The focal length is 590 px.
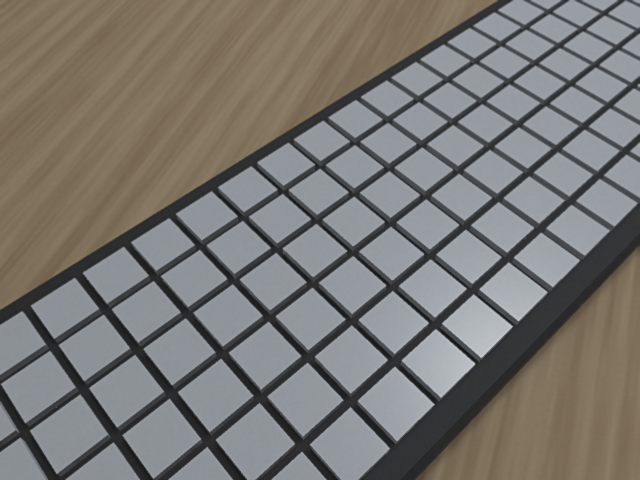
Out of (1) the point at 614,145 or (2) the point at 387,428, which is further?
(1) the point at 614,145

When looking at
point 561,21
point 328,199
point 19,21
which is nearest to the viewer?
point 328,199

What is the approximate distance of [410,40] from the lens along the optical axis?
303 mm

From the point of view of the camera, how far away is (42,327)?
0.627 feet

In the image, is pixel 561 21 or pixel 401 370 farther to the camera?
pixel 561 21

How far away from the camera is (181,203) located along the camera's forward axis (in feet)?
0.727

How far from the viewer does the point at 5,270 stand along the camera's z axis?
220 mm

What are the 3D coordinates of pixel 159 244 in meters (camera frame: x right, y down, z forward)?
(-0.057, 0.002, 0.207)

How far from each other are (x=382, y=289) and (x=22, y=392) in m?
0.116

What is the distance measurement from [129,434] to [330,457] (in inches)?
2.28

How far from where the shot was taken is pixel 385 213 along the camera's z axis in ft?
0.706

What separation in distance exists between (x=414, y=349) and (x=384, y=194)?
0.063 m

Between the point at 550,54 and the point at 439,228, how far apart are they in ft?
0.401

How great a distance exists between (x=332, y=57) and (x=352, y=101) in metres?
0.051

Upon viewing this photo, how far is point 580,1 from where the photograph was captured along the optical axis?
29.5cm

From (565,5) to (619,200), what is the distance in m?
0.126

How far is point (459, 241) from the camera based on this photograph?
0.208 m

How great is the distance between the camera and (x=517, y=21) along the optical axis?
0.284m

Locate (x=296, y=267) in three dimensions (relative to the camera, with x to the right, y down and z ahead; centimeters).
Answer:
(-0.8, 1.0, 20.5)

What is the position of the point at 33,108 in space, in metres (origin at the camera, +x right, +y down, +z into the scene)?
(-0.133, -0.061, 0.272)

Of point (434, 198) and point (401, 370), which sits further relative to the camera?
point (434, 198)

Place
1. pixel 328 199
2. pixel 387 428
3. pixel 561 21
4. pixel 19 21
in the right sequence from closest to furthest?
1. pixel 387 428
2. pixel 328 199
3. pixel 561 21
4. pixel 19 21

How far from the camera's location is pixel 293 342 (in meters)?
0.188
